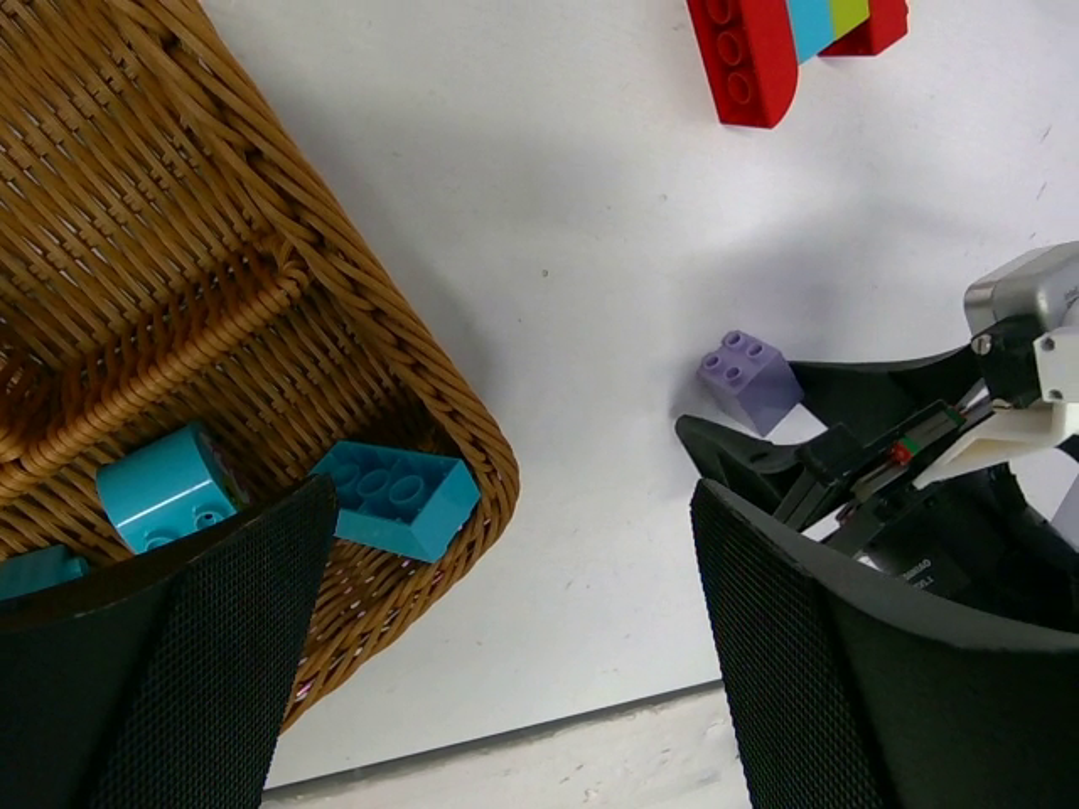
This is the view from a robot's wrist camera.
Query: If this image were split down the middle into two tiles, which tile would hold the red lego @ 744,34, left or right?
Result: Right
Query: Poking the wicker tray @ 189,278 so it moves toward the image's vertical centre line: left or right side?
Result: Left
